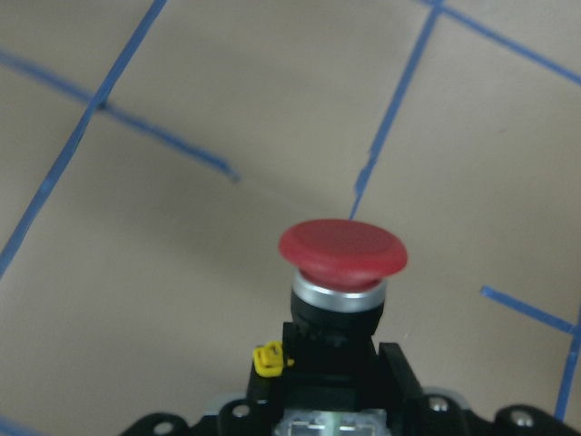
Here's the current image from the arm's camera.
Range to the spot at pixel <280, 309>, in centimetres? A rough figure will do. 35 cm
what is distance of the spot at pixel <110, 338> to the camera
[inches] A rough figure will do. 13 in
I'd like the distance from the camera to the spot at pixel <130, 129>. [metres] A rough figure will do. 0.36 m
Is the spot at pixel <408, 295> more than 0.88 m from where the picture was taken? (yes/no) no
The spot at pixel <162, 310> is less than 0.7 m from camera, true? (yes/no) yes
